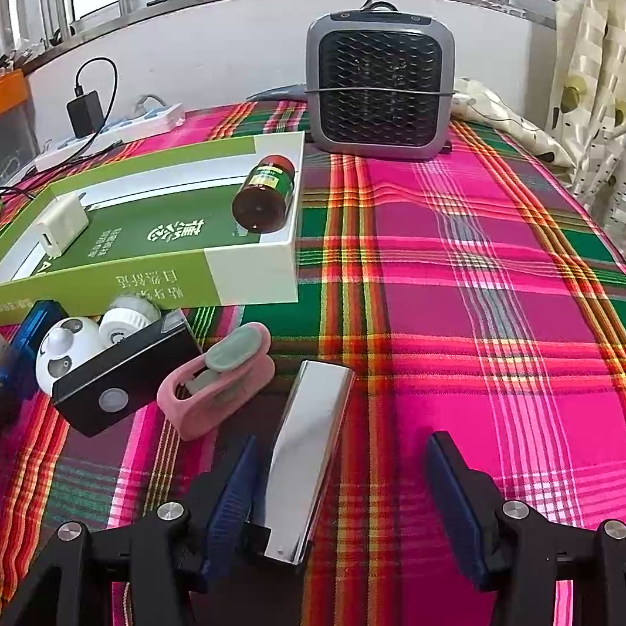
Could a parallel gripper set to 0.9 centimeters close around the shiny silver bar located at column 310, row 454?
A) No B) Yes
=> A) No
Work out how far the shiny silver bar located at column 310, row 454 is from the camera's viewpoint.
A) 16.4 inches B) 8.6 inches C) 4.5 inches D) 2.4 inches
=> C) 4.5 inches
